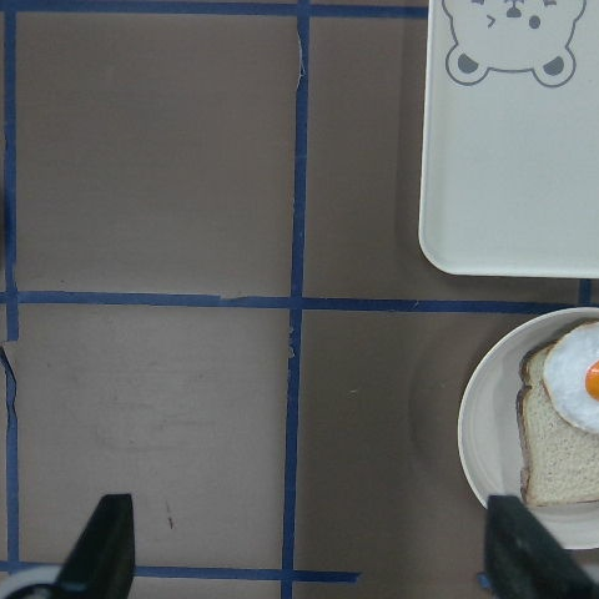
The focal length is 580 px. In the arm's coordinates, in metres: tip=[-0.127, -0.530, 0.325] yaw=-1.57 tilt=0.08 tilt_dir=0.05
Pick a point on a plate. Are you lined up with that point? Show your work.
Plate: pixel (488, 437)
Spot straight below the gripper: (280, 358)
Offset right in the picture ≈ 0.173 m
Offset up in the picture ≈ -0.069 m
Picture right, in the arm's axes = (cos(yaw), sin(yaw)) = (cos(-1.57), sin(-1.57)) = (0.001, -1.000)
Picture up, in the arm's axes = (-sin(yaw), cos(yaw)) = (1.000, 0.001)
Move = offset right * picture right + offset up * picture up = 0.173 * (0.001, -1.000) + (-0.069) * (1.000, 0.001) = (-0.069, -0.173) m
Goal = tip + move = (-0.127, -0.530) + (-0.069, -0.173) = (-0.196, -0.703) m
Length of the move = sqrt((-0.069)^2 + (-0.173)^2) = 0.186 m
Lined up (within 0.02 m)? 0.186 >= 0.02, so no
